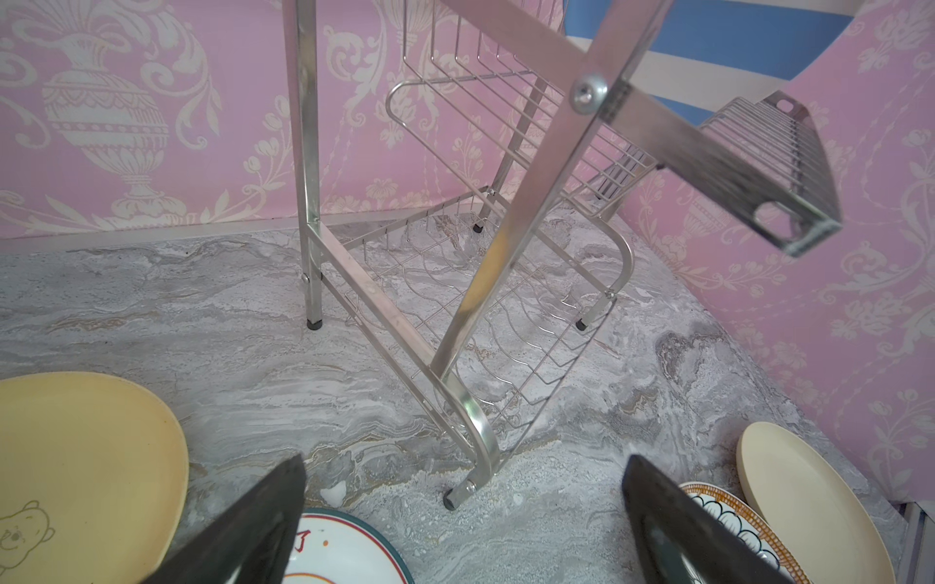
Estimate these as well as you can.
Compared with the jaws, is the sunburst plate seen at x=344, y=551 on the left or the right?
left
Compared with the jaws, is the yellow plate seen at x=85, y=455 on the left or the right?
left
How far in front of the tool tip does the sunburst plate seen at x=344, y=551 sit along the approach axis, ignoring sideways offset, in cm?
8.2 centimeters
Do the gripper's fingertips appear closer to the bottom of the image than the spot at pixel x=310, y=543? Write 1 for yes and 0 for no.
0
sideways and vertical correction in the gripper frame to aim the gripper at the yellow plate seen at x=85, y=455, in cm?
28.5 centimeters left / 13.1 centimeters down
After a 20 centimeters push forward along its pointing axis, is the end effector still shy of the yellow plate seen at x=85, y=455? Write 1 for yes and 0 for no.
0
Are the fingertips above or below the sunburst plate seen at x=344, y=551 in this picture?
above
